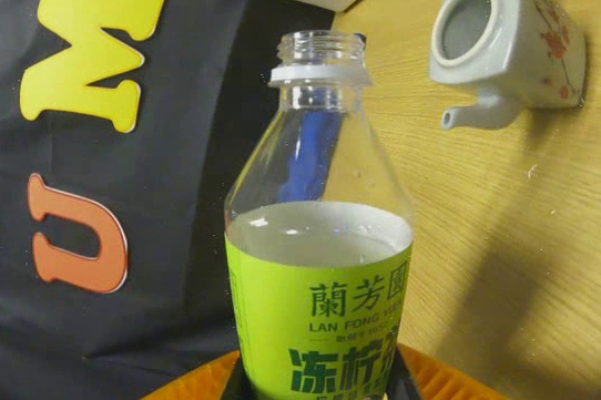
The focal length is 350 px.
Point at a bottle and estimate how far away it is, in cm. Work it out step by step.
Position in the image: (315, 204)
Opposite edges: (226, 250), (409, 250)
Span in the image = 409 − 226 = 183 px
Actual span ≈ 5.2 cm
Distance from the camera = focal length × actual span / span in the image = 350 × 5.2 / 183 = 9.9 cm
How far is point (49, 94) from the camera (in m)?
0.517
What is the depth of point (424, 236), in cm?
24.0
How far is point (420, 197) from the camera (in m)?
0.255
